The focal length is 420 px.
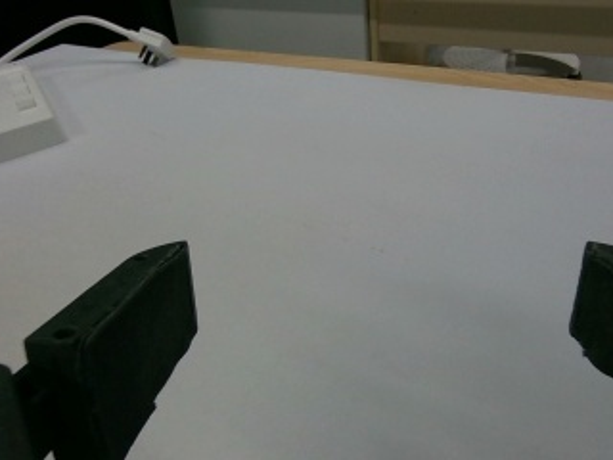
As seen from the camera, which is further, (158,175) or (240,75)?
(240,75)

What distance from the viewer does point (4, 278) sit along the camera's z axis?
0.252 meters

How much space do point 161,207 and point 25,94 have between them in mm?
251

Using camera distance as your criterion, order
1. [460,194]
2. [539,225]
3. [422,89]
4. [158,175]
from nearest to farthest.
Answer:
[539,225]
[460,194]
[158,175]
[422,89]

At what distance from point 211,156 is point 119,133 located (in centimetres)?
11.3

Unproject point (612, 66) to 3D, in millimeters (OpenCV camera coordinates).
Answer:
(931, -500, 1180)

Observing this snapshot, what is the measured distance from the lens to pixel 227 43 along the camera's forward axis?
165.8cm

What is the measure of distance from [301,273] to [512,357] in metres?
0.108

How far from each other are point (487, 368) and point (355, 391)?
2.15 inches

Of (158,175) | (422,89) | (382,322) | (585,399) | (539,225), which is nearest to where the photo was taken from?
(585,399)

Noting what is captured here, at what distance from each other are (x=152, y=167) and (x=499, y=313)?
26.8 centimetres

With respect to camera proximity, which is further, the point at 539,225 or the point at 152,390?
the point at 539,225

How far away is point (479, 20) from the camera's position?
1237mm

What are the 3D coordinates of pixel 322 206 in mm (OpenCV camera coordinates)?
(11, -15, 264)

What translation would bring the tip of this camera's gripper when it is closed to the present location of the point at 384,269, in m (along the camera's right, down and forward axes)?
(0.022, 0.014, 0.103)

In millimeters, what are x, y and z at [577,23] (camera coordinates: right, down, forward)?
(773, -589, 1113)

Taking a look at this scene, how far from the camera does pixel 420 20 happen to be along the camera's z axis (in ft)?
4.341

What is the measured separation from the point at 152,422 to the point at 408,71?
0.438m

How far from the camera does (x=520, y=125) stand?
1.009ft

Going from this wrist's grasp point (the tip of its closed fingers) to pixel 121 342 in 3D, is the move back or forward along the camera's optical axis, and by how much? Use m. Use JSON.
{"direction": "back", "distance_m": 0.044}

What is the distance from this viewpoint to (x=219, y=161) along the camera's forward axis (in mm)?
325

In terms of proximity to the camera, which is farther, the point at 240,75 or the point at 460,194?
the point at 240,75

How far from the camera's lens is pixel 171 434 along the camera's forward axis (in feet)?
0.541

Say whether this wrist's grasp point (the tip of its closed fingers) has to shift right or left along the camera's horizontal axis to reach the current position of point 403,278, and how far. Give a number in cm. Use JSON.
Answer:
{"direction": "right", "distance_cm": 3.0}

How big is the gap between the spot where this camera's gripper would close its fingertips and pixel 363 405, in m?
0.080

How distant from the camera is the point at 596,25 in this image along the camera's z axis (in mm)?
1093

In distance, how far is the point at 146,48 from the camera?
52.1cm
